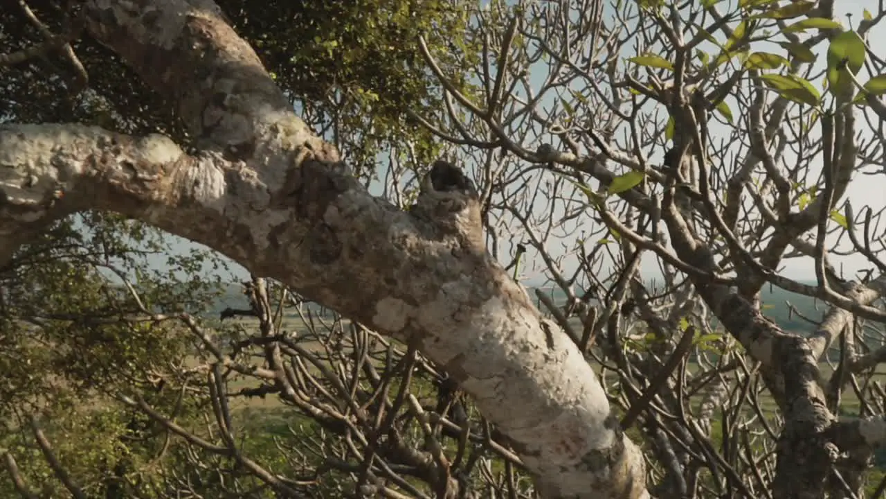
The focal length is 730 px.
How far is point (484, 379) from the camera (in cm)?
75.7
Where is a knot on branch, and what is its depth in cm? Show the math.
Position in the image: (451, 204)
Endpoints: (430, 167), (478, 249)
Apparent span = sqrt((478 - 430)**2 + (249 - 167)**2) = 95 px
Real span ~ 10.0 cm
Depth = focal length * real span / apparent span = 730 * 10.0 / 95 = 76.8 cm
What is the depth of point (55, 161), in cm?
62.5
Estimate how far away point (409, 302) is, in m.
0.748
